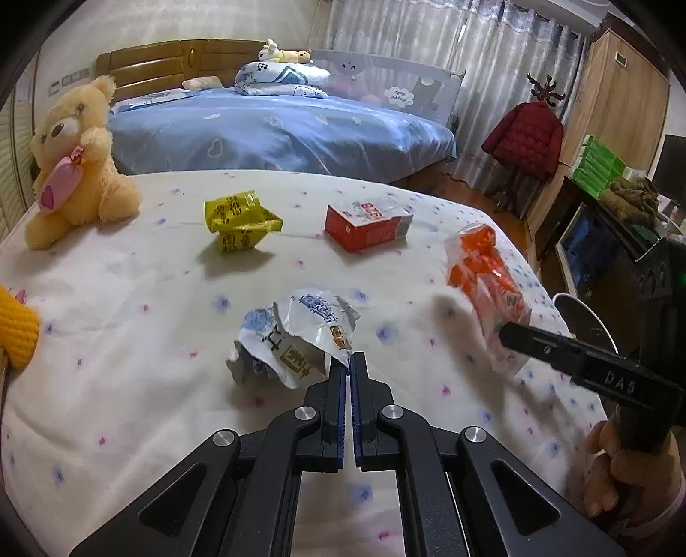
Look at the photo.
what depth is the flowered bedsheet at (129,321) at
The flowered bedsheet at (129,321) is at a depth of 149 mm.
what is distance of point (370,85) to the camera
From where the picture was taken, point (370,85) is about 1615 mm away.
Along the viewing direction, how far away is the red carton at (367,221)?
From the lens, the red carton at (367,221) is about 250 mm away.
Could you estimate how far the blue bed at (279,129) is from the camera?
Relative to the camera, the blue bed at (279,129) sits at a depth of 444 mm.
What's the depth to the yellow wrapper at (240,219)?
From the lens, the yellow wrapper at (240,219) is about 203 mm away.
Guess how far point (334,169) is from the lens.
Point (334,169) sits 578 mm from the camera.
